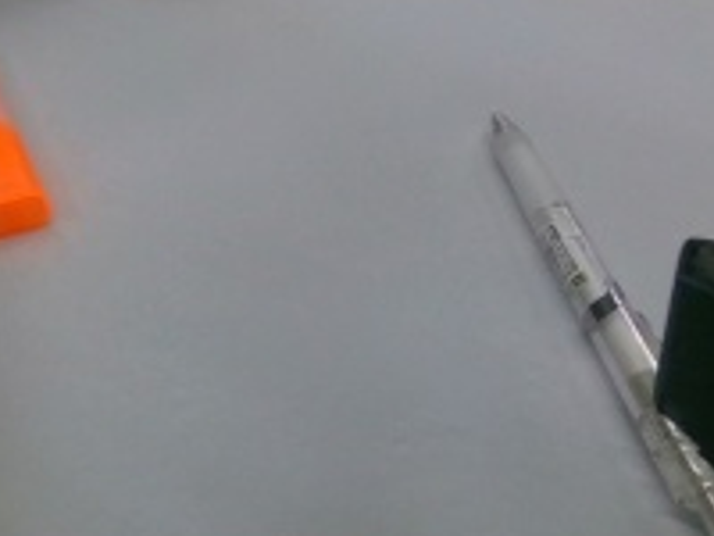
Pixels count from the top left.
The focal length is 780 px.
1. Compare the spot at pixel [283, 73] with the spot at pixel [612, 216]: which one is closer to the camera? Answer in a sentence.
That would be the spot at pixel [612, 216].
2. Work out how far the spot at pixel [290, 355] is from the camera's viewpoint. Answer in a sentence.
That's 18.4 centimeters.
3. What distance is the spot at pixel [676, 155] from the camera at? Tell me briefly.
Depth: 26.5 centimeters.
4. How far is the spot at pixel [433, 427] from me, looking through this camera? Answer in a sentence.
That's 17.4 centimeters.
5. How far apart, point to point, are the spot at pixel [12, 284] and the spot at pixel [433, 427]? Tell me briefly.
Estimated: 11.0 centimeters.
